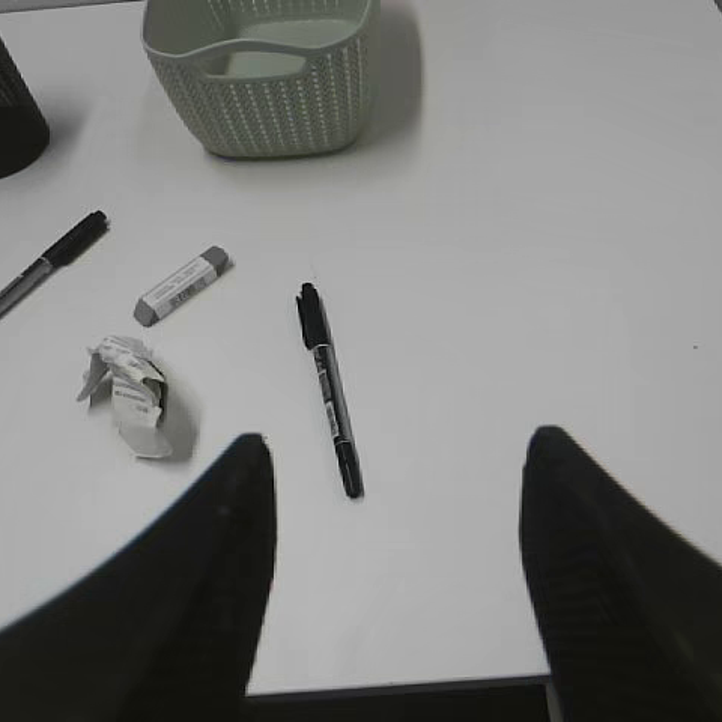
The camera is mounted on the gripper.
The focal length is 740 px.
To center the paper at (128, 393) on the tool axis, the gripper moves 13 cm left and 11 cm down.
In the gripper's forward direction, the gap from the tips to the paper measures 24 cm.
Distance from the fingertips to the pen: 27 cm.
